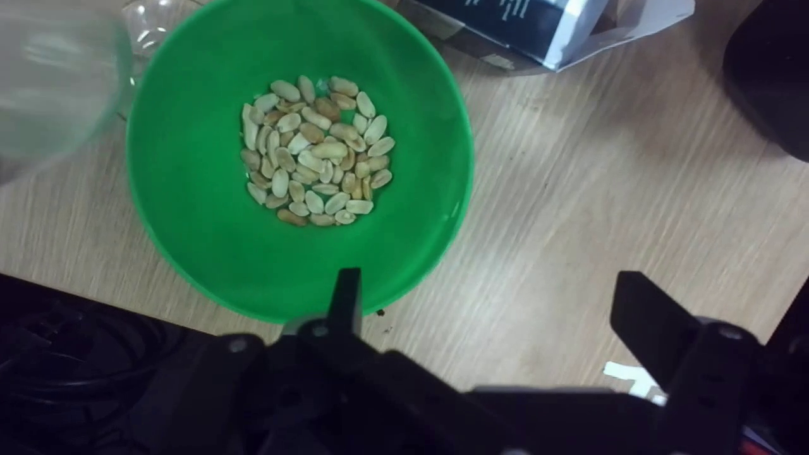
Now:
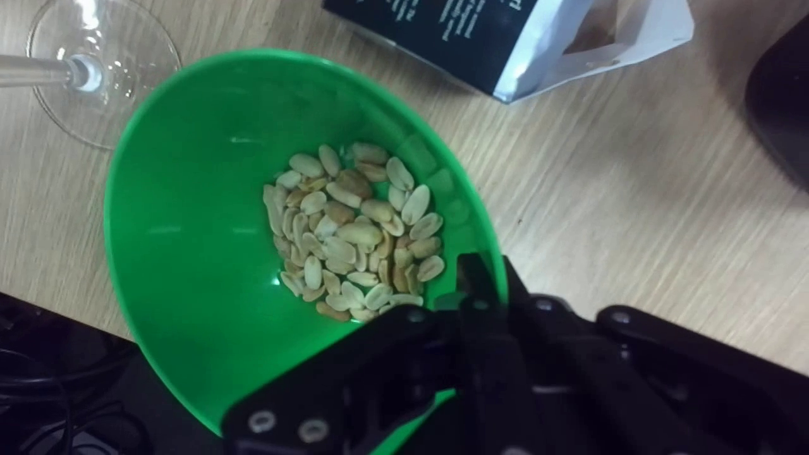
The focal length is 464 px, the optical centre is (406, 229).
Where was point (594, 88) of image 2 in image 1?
[602, 66]
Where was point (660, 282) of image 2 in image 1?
[665, 231]
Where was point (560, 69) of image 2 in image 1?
[587, 44]
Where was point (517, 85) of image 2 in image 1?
[561, 56]
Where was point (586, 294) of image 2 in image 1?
[604, 246]
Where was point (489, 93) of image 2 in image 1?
[537, 64]
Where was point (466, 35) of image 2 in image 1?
[521, 16]
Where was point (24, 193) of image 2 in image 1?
[90, 189]
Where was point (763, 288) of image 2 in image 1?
[747, 229]
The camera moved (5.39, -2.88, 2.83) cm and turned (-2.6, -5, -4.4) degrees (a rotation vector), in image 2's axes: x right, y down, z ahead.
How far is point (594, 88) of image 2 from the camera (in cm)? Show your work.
In image 1: (602, 66)
Lens distortion: small
Without the rotation = (602, 66) rotated by (2.6, 5, 4.4) degrees = (669, 52)
Disparity in x = 669 - 594 = 75 px
Pixels from centre = 669 - 406 = 263 px
Depth = (focal length * move right - pixels from centre * move ahead) / disparity = (464 * 5.39 - 263 * 2.83) / 75 = (2500.96 - 744.29) / 75 = 1756.67 / 75 = 23.4 cm
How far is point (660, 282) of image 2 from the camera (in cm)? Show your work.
In image 1: (665, 231)
Lens distortion: small
Without the rotation = (665, 231) rotated by (2.6, 5, 4.4) degrees = (721, 232)
Disparity in x = 721 - 660 = 61 px
Pixels from centre = 721 - 406 = 315 px
Depth = (focal length * move right - pixels from centre * move ahead) / disparity = (464 * 5.39 - 315 * 2.83) / 61 = (2500.96 - 891.45) / 61 = 1609.51 / 61 = 26.4 cm
